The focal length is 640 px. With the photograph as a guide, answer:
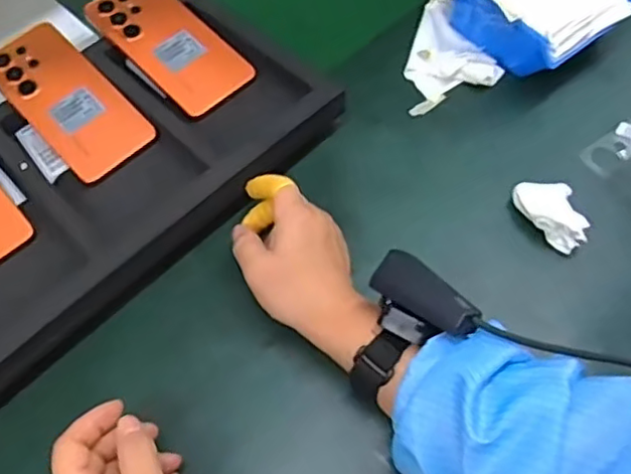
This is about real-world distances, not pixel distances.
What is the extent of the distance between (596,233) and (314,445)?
280 mm

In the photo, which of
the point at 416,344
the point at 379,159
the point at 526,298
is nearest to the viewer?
the point at 416,344

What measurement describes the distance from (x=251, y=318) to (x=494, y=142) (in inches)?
10.83

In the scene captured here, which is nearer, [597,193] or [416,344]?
[416,344]

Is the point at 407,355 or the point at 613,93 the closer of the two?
the point at 407,355

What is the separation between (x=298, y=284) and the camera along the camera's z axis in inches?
17.87

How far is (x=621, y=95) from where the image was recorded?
0.58 metres

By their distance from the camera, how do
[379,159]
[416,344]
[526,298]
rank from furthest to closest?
[379,159], [526,298], [416,344]

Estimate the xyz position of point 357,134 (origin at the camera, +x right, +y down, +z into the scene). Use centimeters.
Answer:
(3.8, -9.5, 58.5)

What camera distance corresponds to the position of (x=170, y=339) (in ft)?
1.61

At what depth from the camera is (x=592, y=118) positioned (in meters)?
0.58

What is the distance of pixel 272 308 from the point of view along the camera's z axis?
461mm

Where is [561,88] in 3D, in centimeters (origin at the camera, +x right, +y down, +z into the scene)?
(23.0, -14.1, 60.9)

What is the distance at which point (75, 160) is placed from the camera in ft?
1.74

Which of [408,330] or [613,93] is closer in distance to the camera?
[408,330]

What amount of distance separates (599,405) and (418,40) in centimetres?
41.0

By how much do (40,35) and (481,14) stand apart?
411 mm

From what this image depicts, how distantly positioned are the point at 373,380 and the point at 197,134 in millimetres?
252

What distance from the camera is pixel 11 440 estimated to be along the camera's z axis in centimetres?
45.0

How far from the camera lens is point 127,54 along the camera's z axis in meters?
0.58

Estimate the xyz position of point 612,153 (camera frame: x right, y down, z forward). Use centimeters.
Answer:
(25.5, -7.3, 56.1)

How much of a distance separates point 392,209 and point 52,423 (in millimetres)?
316

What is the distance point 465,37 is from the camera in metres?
0.64
